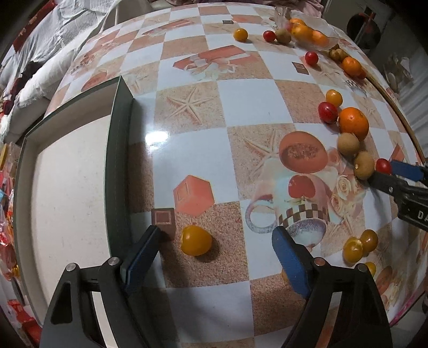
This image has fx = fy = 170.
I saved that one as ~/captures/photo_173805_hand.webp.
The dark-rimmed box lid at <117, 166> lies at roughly 111 mm from the camera.
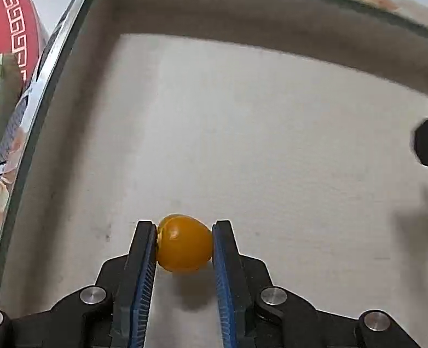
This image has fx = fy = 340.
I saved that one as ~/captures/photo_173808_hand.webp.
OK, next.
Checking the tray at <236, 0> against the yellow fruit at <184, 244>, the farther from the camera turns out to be the tray.
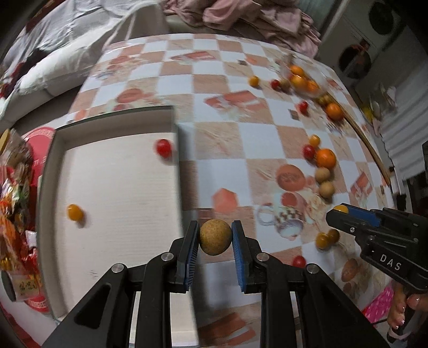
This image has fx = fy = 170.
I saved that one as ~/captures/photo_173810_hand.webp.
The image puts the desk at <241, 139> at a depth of 230 mm.
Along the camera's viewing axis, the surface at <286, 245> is 190 mm out.
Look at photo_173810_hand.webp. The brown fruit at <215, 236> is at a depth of 105 mm.
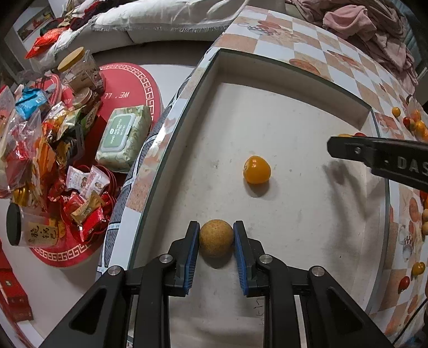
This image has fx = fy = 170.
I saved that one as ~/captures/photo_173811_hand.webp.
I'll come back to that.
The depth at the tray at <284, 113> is 166 mm.
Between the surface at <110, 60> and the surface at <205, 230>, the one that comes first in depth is the surface at <205, 230>.
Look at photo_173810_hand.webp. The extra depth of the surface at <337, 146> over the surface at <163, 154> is 71 mm.
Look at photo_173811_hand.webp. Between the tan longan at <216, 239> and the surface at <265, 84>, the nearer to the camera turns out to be the tan longan at <216, 239>.
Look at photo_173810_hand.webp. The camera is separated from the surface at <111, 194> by 176 mm.
